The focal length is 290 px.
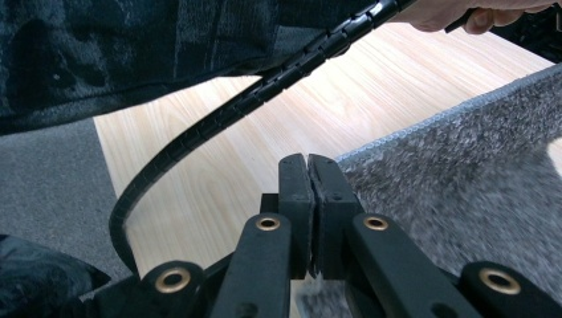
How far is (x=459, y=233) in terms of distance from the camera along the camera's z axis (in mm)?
222

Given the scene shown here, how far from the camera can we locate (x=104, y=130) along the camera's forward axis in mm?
278

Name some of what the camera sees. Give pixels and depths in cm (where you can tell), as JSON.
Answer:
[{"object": "black ribbed cable", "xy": [219, 119]}, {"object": "dark patterned sleeve", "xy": [133, 53]}, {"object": "cloth", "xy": [464, 184], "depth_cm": 24.7}]

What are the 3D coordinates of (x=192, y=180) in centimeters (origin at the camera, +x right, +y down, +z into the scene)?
(-7.5, 1.9, 24.7)

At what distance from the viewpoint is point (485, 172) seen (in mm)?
257

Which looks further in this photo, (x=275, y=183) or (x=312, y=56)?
(x=275, y=183)

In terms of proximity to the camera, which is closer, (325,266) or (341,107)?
(325,266)

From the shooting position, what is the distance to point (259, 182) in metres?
0.25

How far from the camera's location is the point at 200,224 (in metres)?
0.22

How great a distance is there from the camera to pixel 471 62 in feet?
1.33

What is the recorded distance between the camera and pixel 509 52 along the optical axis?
0.44 m

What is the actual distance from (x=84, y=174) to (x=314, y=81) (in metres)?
1.13

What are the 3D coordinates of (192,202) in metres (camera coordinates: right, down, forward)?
(-0.071, 0.035, 0.234)

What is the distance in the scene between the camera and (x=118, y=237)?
0.21m

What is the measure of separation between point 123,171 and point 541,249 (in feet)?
1.13

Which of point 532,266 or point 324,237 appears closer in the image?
point 324,237

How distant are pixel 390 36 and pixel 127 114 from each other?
1.268ft

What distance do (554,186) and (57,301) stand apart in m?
0.45
